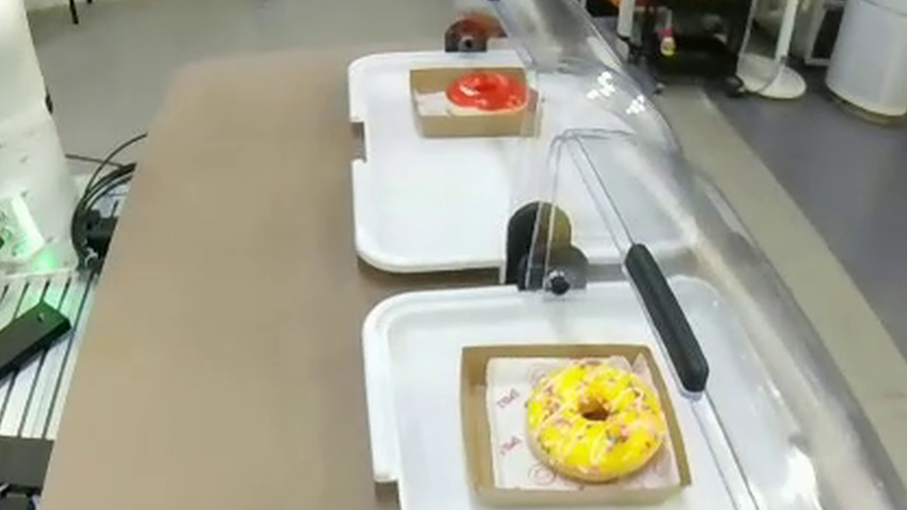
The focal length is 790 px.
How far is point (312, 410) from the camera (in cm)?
58.2
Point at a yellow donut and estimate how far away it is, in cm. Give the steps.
Pixel: (596, 426)
Opposite edges: (528, 421), (663, 421)
Apparent span = 663 - 528 = 135 px
Real span: about 9.3 cm
Depth = focal length * real span / apparent span = 790 * 9.3 / 135 = 54.4 cm
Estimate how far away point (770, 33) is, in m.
3.071
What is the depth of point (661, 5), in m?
2.842
